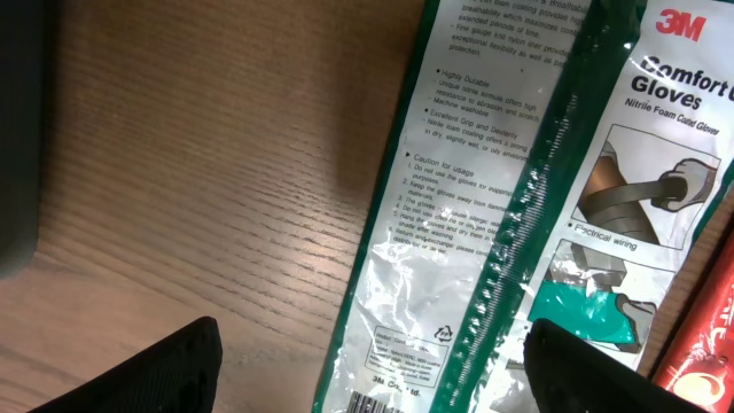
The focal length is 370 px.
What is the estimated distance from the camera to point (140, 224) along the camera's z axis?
0.181 metres

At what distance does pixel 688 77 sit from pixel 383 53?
113 millimetres

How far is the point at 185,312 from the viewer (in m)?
0.190

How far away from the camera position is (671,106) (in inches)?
5.35

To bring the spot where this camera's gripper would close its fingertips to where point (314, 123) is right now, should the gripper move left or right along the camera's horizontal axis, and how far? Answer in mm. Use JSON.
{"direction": "left", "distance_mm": 23}

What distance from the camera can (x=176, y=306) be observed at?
190 millimetres

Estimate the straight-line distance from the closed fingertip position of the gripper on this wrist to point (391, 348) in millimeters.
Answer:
83

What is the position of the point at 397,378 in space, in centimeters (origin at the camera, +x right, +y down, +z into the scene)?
(1.3, 8.0, 17.4)

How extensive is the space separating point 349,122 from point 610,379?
0.419 feet

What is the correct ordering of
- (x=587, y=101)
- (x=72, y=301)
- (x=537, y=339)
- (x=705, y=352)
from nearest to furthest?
(x=537, y=339)
(x=587, y=101)
(x=705, y=352)
(x=72, y=301)

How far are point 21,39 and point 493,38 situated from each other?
19.0 cm

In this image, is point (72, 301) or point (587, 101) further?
point (72, 301)

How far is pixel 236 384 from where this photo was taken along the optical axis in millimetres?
198

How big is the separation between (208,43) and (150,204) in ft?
0.264

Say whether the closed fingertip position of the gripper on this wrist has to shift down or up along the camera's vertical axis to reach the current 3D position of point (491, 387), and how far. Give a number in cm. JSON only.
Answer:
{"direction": "down", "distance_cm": 4.8}

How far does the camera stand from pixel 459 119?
15.0 centimetres

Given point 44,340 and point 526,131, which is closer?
point 526,131

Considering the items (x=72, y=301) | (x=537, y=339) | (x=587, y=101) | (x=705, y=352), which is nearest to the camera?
(x=537, y=339)

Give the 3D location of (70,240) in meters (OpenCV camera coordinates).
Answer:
(-0.151, 0.017, 0.186)

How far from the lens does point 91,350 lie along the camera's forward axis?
0.201 m

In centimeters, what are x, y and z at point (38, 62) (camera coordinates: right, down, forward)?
(-14.4, -6.3, 16.0)

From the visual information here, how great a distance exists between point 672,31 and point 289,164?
0.155 m

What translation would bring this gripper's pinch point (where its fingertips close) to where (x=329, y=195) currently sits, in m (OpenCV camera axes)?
(-0.017, -0.039, 0.074)

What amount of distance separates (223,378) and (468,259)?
14.4 centimetres

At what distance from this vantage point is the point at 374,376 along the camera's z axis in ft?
0.577

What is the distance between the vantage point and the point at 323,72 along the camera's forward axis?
156mm

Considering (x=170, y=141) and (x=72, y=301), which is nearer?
(x=170, y=141)
